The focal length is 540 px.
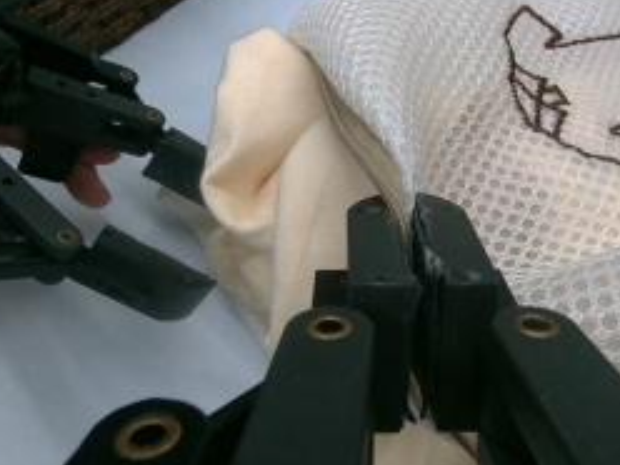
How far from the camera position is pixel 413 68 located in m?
0.156

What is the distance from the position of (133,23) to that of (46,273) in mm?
215

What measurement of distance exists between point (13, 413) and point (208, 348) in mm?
84

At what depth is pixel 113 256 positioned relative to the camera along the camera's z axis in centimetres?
18.5

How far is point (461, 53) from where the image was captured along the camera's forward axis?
170mm

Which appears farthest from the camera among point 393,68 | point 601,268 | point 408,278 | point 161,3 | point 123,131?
point 161,3

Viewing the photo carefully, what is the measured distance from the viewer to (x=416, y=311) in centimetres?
8.8

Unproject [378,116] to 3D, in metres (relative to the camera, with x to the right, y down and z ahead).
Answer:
(0.016, -0.026, 0.120)

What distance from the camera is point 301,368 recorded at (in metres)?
0.066

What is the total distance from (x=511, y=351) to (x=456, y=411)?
1.9 cm

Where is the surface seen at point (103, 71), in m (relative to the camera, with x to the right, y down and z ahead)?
(-0.083, -0.066, 0.230)

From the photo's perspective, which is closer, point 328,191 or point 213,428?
point 213,428

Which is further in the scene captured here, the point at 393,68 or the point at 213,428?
the point at 393,68

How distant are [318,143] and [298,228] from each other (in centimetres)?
2.5

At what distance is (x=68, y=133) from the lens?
21.8 cm

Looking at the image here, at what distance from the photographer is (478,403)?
0.263ft

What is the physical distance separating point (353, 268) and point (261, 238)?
8.0 centimetres

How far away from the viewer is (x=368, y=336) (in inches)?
2.80

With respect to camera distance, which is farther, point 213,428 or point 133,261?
point 133,261

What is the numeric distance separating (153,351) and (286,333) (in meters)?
0.175

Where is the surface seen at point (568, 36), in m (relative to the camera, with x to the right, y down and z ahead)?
(0.099, -0.075, 0.197)

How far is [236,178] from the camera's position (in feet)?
0.525

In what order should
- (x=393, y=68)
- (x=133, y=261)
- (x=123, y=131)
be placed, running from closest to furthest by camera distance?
(x=393, y=68), (x=133, y=261), (x=123, y=131)
